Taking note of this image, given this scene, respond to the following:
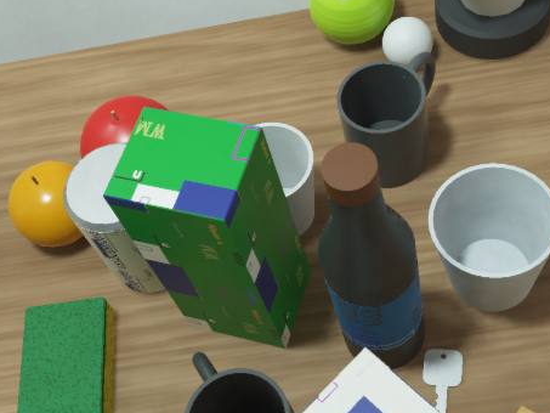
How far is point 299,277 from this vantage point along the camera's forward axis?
0.689 m

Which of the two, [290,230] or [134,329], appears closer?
[290,230]

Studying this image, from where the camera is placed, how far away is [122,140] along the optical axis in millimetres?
723

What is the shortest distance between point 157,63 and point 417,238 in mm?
302

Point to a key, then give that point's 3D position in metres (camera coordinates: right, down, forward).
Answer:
(442, 373), at (0.119, 0.119, 0.657)

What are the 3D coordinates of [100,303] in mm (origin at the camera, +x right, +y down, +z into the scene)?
(-133, 74, 710)

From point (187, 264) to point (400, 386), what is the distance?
6.82 inches

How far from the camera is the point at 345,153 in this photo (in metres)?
0.492

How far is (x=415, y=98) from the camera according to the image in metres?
0.723

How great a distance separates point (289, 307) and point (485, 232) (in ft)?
0.520

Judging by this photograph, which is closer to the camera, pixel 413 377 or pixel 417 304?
pixel 417 304

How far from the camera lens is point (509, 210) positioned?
668mm

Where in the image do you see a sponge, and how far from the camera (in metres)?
(67, 369), 0.687 metres

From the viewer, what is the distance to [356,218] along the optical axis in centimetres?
50.5

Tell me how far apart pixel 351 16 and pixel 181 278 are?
0.930ft

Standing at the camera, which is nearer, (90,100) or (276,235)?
(276,235)

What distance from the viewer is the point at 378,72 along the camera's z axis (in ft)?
2.352

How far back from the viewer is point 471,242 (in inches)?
27.57

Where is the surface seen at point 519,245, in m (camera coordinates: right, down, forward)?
(0.183, 0.030, 0.689)
